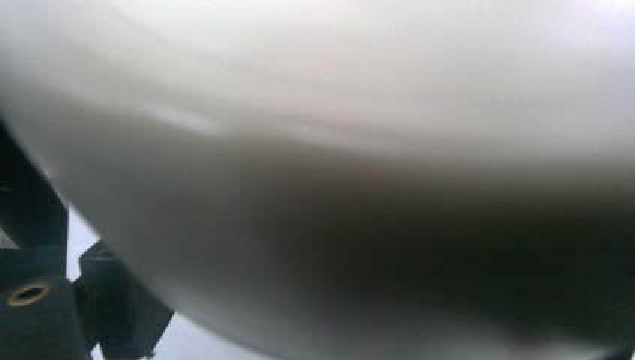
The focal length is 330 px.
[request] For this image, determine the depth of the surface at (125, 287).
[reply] Roughly 5.8 centimeters.
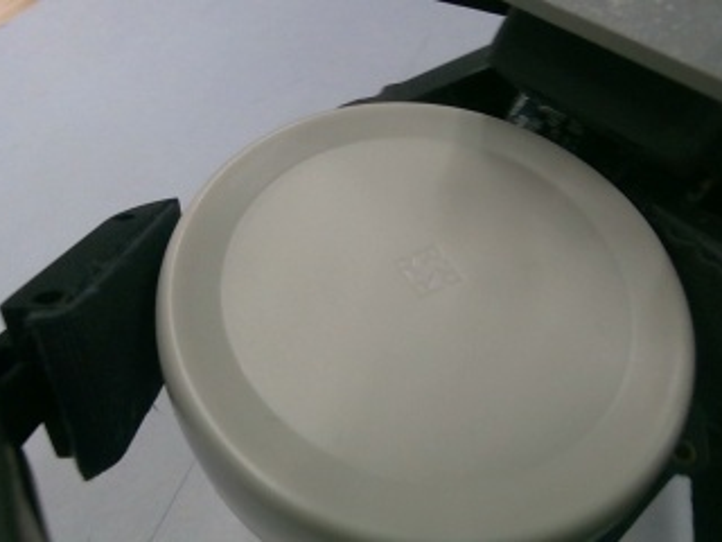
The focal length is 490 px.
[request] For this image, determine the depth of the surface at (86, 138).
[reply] Roughly 30.8 centimeters.
